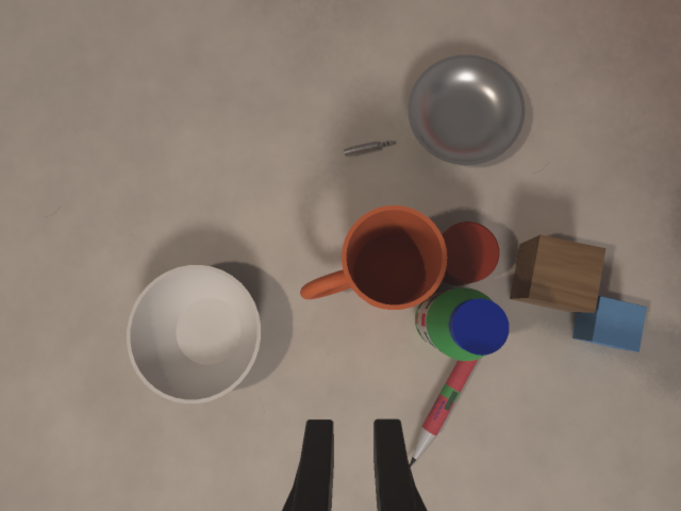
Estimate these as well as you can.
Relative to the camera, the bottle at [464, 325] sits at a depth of 24.0 cm.
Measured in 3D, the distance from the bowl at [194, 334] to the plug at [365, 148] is 21.9 cm.
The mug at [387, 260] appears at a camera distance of 38.5 cm.
